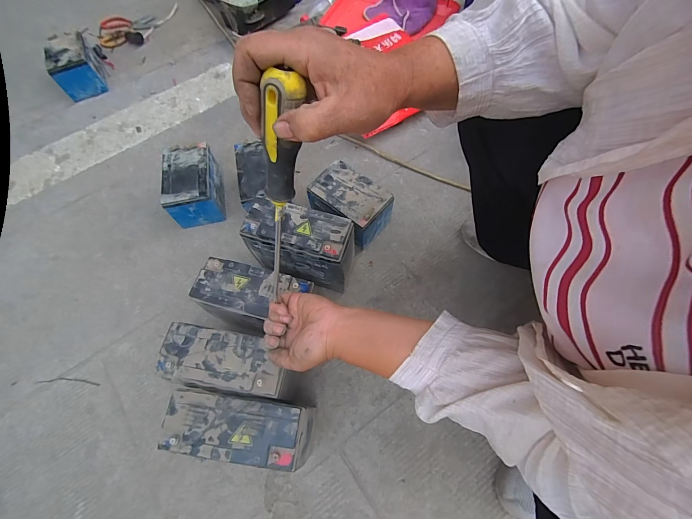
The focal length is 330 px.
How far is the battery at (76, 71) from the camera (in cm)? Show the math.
Edges: (76, 30), (76, 102)
True span ≈ 20.7 cm
Span in the image = 102 - 30 = 72 px
Depth = focal length * true span / span in the image = 330 * 20.7 / 72 = 94.9 cm
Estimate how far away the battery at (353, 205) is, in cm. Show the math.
Edges: (319, 174), (383, 229)
True span ≈ 17.8 cm
Span in the image = sqrt((383 - 319)^2 + (229 - 174)^2) = 84 px
Depth = focal length * true span / span in the image = 330 * 17.8 / 84 = 69.9 cm
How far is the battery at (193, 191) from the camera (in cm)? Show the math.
Edges: (194, 144), (194, 227)
True span ≈ 18.6 cm
Span in the image = 227 - 144 = 83 px
Depth = focal length * true span / span in the image = 330 * 18.6 / 83 = 74.0 cm
